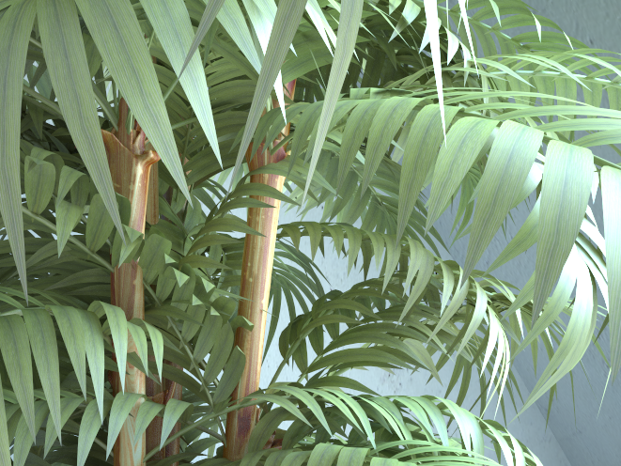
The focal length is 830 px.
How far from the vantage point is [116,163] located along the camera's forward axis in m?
0.59

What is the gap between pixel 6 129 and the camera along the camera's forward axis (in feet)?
0.79

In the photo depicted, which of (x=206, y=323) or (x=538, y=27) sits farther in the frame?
(x=538, y=27)

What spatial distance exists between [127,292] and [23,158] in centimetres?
13

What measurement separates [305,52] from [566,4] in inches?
36.2

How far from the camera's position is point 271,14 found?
0.32m

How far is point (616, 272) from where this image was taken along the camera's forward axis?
0.26 m

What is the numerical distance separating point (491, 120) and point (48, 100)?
33cm

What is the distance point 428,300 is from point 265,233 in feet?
0.83

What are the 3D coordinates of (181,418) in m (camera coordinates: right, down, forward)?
(-0.10, 0.15, 0.65)

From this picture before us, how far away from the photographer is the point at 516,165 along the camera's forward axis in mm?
319

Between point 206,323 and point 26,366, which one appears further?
point 206,323

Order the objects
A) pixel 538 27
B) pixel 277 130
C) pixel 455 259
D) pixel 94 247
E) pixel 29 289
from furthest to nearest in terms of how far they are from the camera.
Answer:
pixel 455 259, pixel 538 27, pixel 94 247, pixel 29 289, pixel 277 130

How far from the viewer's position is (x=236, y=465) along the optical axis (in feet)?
1.92

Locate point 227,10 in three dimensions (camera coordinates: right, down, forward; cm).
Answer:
(-3, -8, 30)

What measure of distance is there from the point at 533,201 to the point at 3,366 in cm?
130

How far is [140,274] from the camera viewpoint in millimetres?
605

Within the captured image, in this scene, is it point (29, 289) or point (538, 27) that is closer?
point (29, 289)

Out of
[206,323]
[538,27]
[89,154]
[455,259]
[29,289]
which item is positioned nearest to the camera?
[89,154]

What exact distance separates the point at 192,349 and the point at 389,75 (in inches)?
12.4

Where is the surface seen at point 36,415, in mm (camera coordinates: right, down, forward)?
(-175, 116, 524)

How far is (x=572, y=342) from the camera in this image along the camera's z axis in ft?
1.35

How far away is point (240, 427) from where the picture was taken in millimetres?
646
